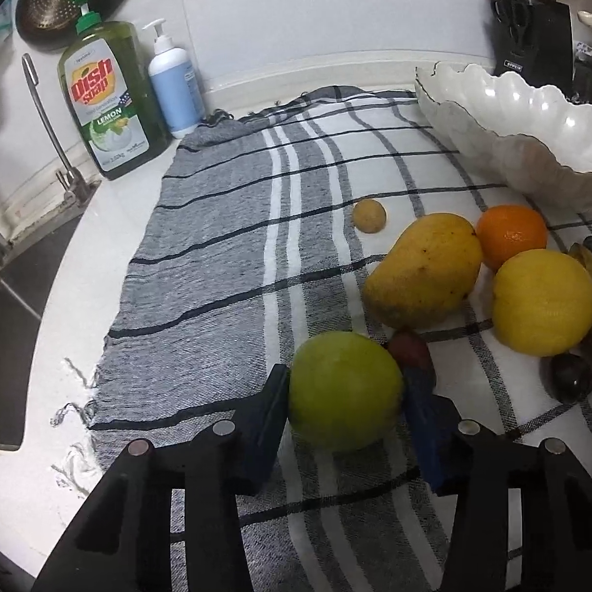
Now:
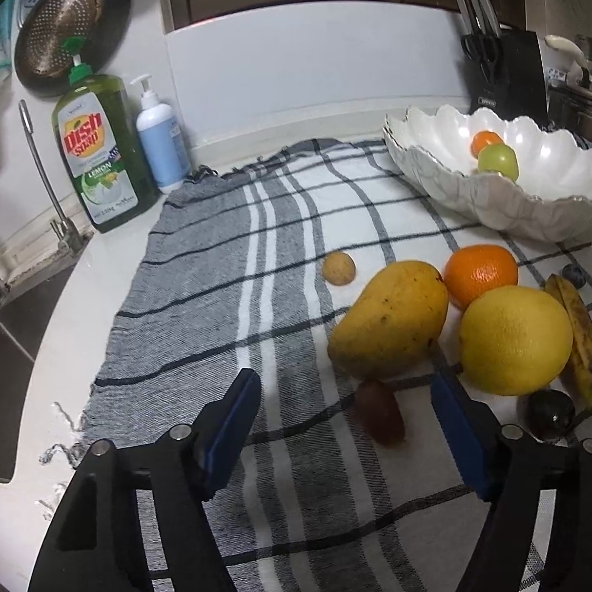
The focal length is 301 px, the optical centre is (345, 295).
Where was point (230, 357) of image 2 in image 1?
[257, 303]
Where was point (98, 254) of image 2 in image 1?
[107, 201]
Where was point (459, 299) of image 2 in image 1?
[490, 257]
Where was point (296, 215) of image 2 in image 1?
[320, 161]
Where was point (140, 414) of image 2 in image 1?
[160, 365]
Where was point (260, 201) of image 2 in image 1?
[281, 145]
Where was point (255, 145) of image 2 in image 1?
[274, 89]
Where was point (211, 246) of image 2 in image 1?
[231, 189]
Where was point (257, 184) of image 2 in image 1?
[277, 128]
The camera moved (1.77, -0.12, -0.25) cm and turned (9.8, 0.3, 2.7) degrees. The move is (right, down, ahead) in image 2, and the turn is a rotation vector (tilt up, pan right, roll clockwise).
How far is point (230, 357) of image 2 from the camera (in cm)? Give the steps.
In image 1: (257, 303)
Lens distortion: too large to triangulate
Estimated depth ≈ 16.9 cm
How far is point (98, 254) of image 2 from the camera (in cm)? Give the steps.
In image 1: (107, 201)
Lens distortion: too large to triangulate
Estimated depth ≈ 28.8 cm
